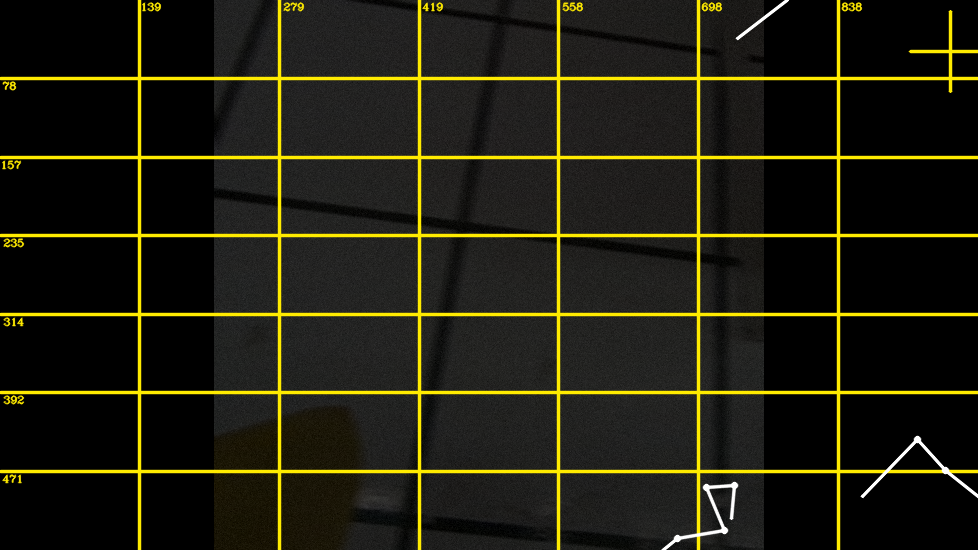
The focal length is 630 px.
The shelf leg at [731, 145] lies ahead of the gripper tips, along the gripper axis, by 18.0 cm.
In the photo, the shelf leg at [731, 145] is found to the right of the gripper.
